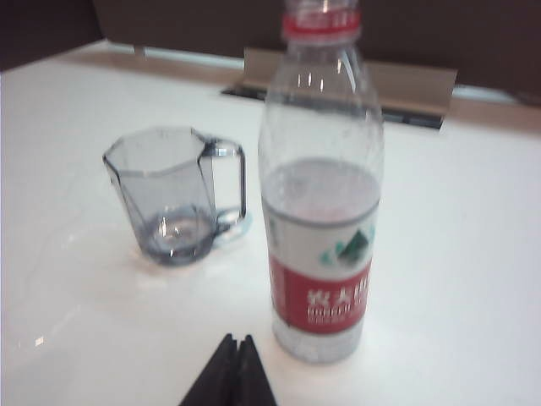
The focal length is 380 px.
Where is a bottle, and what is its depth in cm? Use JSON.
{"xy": [322, 130], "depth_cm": 16.5}
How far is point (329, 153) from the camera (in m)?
0.169
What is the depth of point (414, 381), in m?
0.249
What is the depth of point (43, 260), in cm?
35.4
